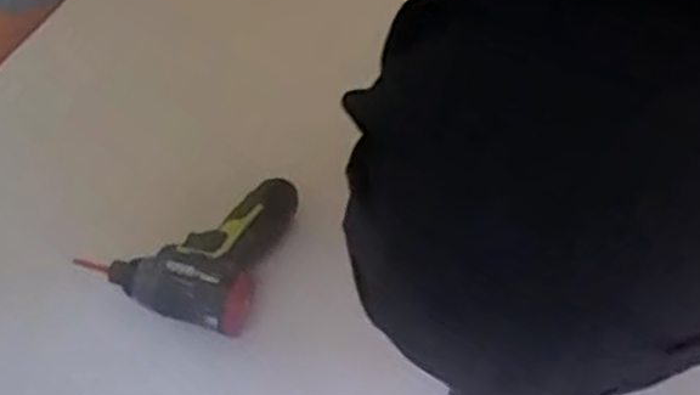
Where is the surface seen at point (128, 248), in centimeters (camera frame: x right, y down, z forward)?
(-21.0, 4.9, 74.7)

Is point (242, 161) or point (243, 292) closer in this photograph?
point (243, 292)

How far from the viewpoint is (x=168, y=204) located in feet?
2.489

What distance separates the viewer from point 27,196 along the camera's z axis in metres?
0.712

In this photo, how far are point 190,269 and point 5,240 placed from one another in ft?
0.590

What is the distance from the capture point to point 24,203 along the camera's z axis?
2.335 feet

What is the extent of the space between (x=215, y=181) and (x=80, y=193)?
0.423 ft

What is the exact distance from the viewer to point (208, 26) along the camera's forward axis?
585 millimetres

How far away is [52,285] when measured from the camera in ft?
2.374

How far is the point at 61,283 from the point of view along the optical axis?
723 millimetres

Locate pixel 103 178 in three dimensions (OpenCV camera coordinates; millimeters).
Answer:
(-226, -18, 720)

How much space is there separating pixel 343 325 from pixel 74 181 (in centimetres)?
28.0

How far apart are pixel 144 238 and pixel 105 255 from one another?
42 mm

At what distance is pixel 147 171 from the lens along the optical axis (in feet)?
2.438

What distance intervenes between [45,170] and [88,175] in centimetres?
3.9

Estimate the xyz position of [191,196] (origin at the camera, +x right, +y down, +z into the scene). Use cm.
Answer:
(-15.3, -0.1, 76.5)

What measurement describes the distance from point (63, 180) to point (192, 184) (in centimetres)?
12.0

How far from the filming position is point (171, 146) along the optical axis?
0.733m

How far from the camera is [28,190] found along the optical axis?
714mm
